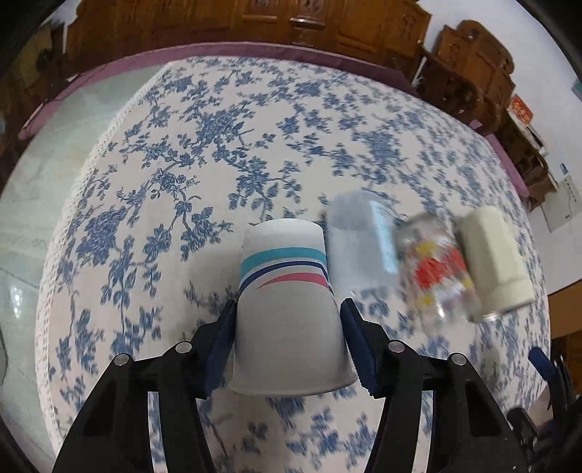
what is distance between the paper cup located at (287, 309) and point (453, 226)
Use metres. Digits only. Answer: 0.287
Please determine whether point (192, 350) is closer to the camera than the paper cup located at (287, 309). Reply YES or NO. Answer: YES.
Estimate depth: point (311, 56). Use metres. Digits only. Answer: 0.666
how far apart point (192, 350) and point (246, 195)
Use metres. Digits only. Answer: 0.171
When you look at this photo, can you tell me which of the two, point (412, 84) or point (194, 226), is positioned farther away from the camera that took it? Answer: point (412, 84)
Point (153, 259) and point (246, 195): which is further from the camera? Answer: point (246, 195)
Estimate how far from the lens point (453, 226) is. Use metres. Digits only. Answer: 0.254
